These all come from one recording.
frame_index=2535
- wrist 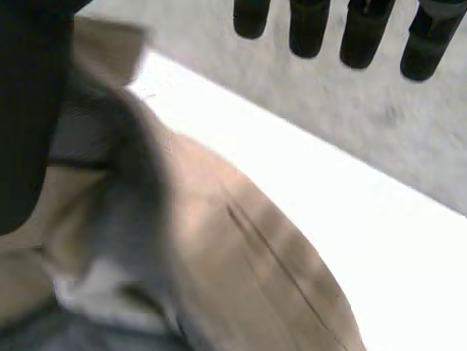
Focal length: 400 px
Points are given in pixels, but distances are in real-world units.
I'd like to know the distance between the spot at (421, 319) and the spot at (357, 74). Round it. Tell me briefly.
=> I get 35 centimeters.
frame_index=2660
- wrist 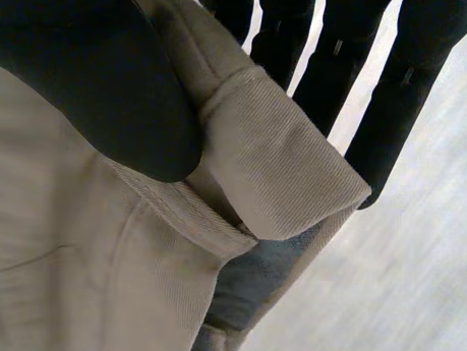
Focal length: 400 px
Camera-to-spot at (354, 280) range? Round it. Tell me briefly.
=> Somewhere near 50 centimeters.
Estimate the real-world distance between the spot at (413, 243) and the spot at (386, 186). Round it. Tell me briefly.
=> Around 9 centimeters.
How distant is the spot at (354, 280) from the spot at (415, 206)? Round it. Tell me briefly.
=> I'd say 14 centimeters.
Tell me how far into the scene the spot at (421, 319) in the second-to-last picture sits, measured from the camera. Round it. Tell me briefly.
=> About 28 centimeters.
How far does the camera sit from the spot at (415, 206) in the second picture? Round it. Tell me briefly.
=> About 54 centimeters from the camera.
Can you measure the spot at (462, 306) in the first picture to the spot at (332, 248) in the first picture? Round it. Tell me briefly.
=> It comes to 11 centimeters.
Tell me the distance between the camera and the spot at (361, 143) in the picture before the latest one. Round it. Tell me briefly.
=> Close to 56 centimeters.
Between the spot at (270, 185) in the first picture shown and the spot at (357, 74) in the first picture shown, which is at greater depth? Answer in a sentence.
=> The more distant is the spot at (357, 74) in the first picture shown.
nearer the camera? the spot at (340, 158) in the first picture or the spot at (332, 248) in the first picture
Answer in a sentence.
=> Pretty sure it's the spot at (332, 248) in the first picture.
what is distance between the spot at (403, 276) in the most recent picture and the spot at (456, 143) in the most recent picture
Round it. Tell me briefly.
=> approx 23 centimeters
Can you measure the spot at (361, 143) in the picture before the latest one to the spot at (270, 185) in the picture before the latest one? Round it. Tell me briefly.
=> approx 23 centimeters
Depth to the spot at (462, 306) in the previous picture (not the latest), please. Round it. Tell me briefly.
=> Depth: 31 centimeters.
